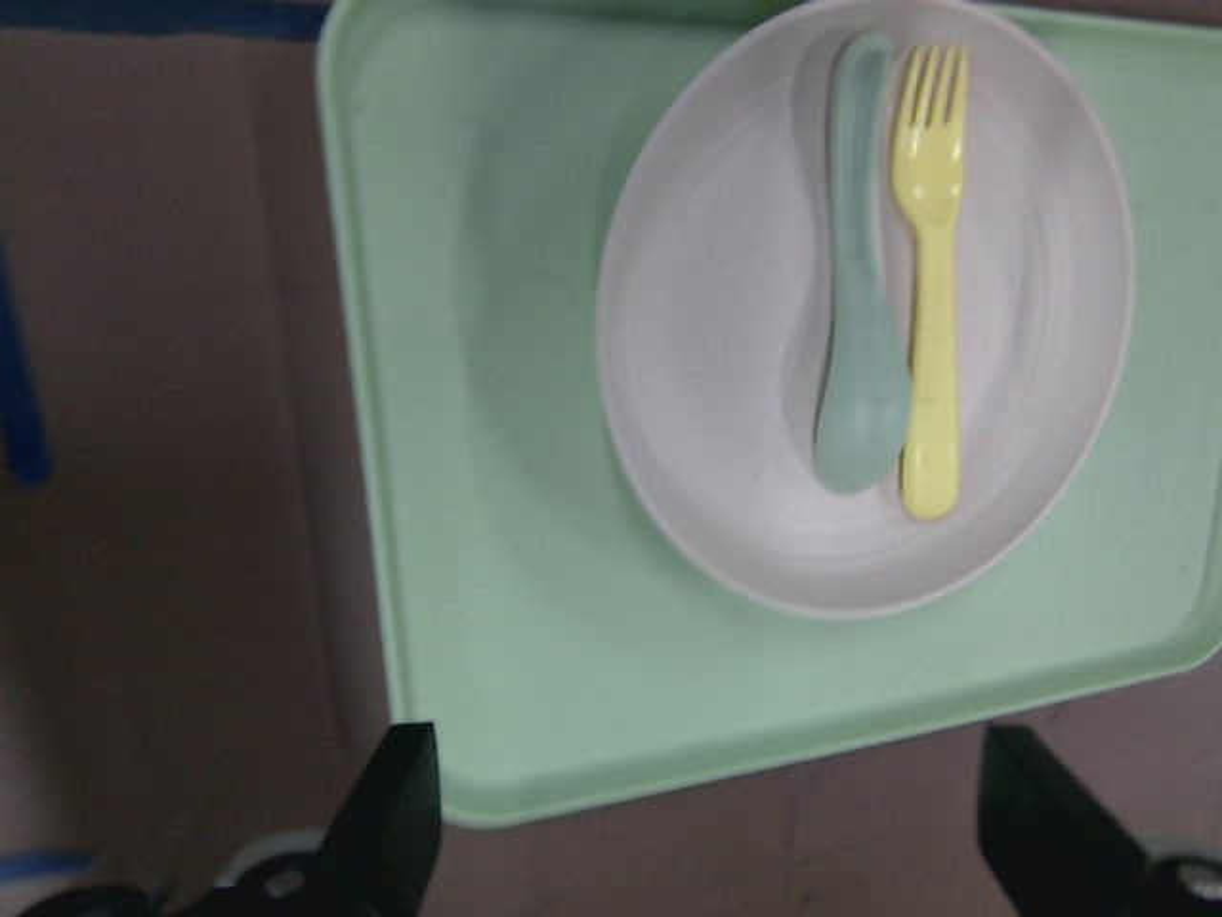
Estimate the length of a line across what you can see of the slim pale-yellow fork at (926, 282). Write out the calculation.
True size ≈ 15.3 cm
Opposite edges: (922, 518), (931, 46)
Size in the image = √((931 − 922)² + (518 − 46)²) = 472 px
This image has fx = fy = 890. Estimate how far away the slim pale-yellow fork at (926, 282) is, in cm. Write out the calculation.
Depth = focal length × true size ÷ size in the image = 890 × 15.3 ÷ 472 = 28.8 cm
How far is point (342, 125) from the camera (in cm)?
22.2
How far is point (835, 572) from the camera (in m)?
0.310
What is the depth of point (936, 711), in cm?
35.8
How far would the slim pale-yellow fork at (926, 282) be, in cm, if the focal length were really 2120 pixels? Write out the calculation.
Depth = focal length × true size ÷ size in the image = 2120 × 15.3 ÷ 472 = 68.7 cm
